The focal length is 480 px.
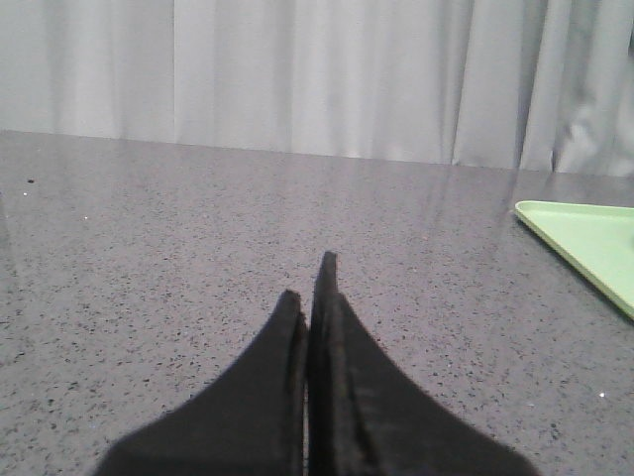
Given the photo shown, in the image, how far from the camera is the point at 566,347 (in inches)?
11.99

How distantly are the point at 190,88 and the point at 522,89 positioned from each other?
498 mm

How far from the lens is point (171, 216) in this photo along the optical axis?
18.35 inches

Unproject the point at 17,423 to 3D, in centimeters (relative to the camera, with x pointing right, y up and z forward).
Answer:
(-13.1, -9.1, 21.3)

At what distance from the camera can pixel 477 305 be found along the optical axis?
0.345 meters

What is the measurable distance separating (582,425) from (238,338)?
0.607 feet

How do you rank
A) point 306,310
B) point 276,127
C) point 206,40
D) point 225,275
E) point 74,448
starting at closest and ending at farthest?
1. point 74,448
2. point 306,310
3. point 225,275
4. point 206,40
5. point 276,127

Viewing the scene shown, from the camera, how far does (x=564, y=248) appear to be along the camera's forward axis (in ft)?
1.410

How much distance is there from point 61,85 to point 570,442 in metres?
0.765

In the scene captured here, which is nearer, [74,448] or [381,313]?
[74,448]

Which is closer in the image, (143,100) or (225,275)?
(225,275)

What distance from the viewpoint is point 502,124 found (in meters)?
0.754

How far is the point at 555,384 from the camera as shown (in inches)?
10.57

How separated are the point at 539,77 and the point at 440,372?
1.991 ft

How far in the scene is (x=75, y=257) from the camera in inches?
14.57

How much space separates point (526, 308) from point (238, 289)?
0.204 metres

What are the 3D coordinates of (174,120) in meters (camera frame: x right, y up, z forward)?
(-0.219, 0.146, 0.745)

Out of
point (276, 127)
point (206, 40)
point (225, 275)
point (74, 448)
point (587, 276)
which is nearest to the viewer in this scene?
point (74, 448)

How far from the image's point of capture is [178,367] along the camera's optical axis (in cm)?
25.8

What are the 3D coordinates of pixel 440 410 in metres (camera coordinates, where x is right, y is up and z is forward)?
(0.018, -0.028, 0.070)

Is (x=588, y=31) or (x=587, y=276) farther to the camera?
(x=588, y=31)

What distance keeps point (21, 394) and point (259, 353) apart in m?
0.201

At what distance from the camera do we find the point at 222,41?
704 mm
